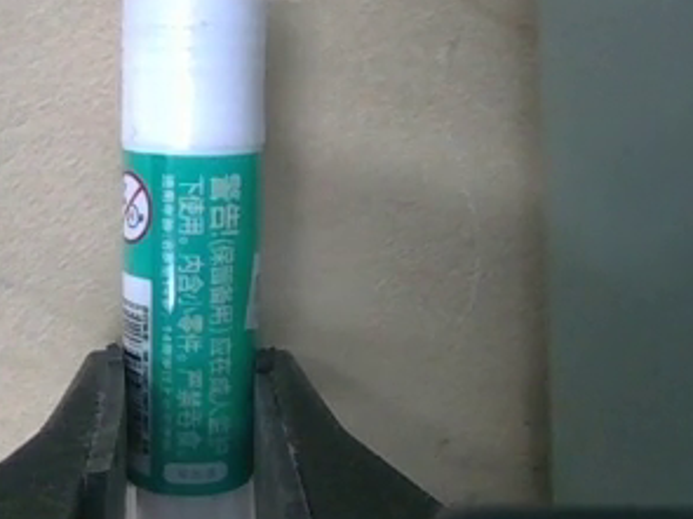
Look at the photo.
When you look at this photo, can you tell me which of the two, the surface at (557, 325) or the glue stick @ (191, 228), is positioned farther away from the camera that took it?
The surface at (557, 325)
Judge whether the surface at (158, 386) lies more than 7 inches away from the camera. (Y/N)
N
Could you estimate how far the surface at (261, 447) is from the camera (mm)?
118 millimeters
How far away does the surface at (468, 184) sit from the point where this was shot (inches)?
6.5 inches
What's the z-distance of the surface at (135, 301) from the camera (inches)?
5.2 inches
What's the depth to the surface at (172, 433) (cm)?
13.3 centimeters
